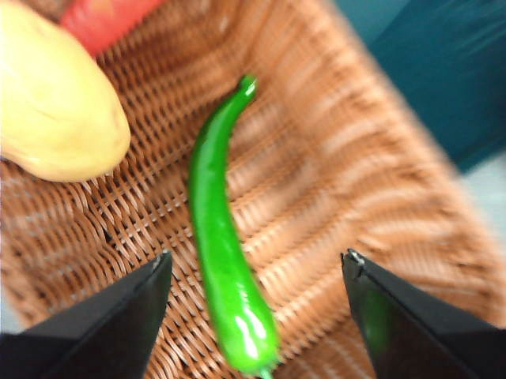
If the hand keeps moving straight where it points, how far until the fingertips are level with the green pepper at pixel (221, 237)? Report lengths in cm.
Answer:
About 5.4 cm.
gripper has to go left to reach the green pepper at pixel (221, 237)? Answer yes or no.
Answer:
Yes.
